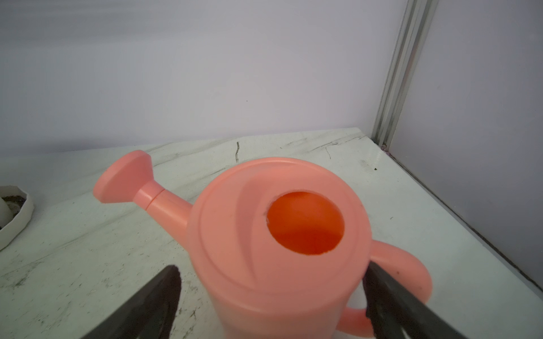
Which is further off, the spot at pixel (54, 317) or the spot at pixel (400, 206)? The spot at pixel (400, 206) is deeper.
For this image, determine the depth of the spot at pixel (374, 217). About 24.2 cm from the camera.
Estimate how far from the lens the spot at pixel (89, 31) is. Close to 30.3 cm.
